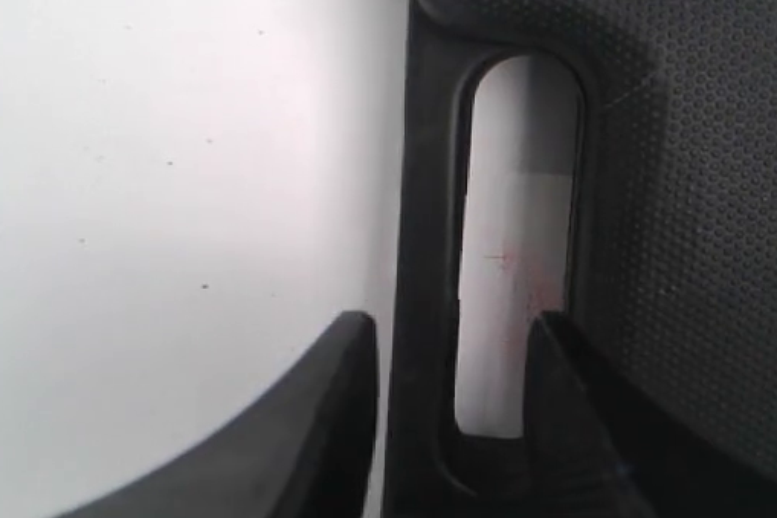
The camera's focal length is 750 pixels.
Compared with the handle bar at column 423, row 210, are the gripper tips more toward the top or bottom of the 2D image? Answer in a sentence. The gripper tips are closer to the bottom edge than the handle bar at column 423, row 210.
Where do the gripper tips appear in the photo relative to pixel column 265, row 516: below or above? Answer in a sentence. In the photo, the gripper tips are above pixel column 265, row 516.
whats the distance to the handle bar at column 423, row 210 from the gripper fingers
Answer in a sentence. Measured at the fingertips, my distance to the handle bar at column 423, row 210 is 5.1 cm.
